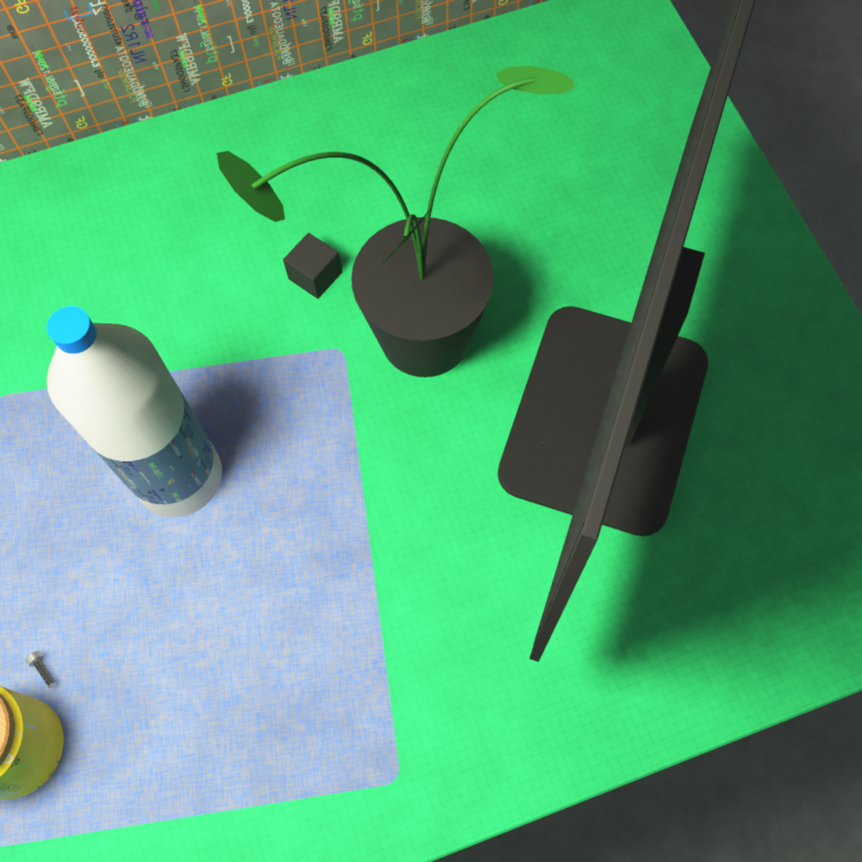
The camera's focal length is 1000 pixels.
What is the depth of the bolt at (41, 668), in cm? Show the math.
Actual size ≈ 3.6 cm
Edge pixels: (30, 653), (54, 685)
Apparent size = √((54 − 30)² + (685 − 653)²) = 40 px
Distance = focal length × actual size / apparent size = 1000 × 3.6 / 40 = 90.0 cm
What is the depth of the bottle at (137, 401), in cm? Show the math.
Actual size ≈ 8.6 cm
Edge pixels: (90, 444), (169, 373)
Apparent size = √((169 − 90)² + (444 − 373)²) = 106 px
Distance = focal length × actual size / apparent size = 1000 × 8.6 / 106 = 81.1 cm
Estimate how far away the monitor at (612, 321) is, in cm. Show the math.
Actual size ≈ 14.7 cm
Edge pixels: (561, 307), (700, 345)
Apparent size = √((700 − 561)² + (345 − 307)²) = 144 px
Distance = focal length × actual size / apparent size = 1000 × 14.7 / 144 = 102.1 cm
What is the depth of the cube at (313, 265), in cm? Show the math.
Actual size ≈ 5.4 cm
Edge pixels: (294, 248), (332, 282)
Apparent size = √((332 − 294)² + (282 − 248)²) = 51 px
Distance = focal length × actual size / apparent size = 1000 × 5.4 / 51 = 105.9 cm
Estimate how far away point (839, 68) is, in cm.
236.0
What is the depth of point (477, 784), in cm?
88.3
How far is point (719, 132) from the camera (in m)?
1.15
